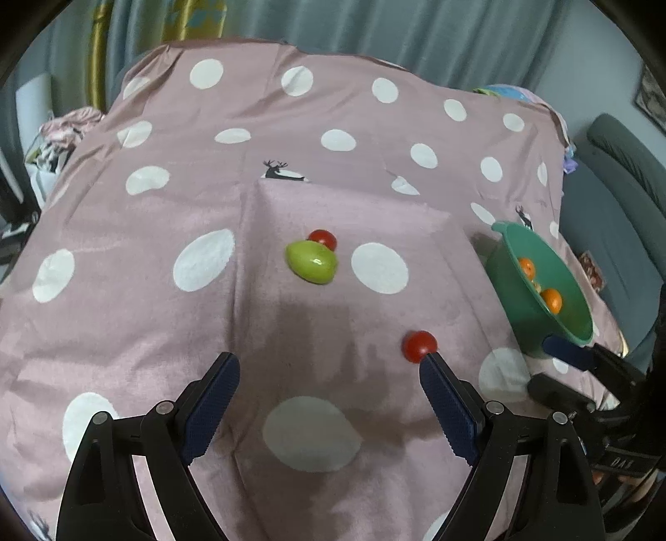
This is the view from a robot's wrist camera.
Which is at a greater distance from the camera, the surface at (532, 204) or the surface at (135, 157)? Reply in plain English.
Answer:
The surface at (532, 204).
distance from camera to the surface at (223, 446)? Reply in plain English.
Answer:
The surface at (223, 446) sits about 11.6 centimetres away.
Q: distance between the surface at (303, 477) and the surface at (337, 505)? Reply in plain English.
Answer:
Close to 3.1 centimetres.
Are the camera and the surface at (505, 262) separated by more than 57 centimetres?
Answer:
No
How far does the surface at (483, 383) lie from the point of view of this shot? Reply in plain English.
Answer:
I'd estimate 20.9 centimetres.
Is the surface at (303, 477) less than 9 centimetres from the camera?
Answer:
No
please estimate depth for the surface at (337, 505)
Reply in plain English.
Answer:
It's about 11.6 centimetres away.
